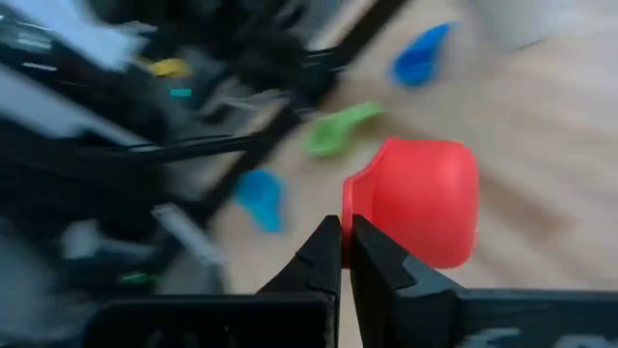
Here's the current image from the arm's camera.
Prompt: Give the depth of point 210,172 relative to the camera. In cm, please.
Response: It's roughly 75.1 cm from the lens.

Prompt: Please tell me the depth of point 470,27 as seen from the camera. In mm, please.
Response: That's 470 mm.

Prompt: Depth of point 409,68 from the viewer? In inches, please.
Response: It's roughly 18.6 in from the lens.

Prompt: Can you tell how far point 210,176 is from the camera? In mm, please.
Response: Its depth is about 740 mm.

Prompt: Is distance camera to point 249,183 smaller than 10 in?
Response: No.

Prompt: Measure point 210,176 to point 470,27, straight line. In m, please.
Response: I get 0.597 m.

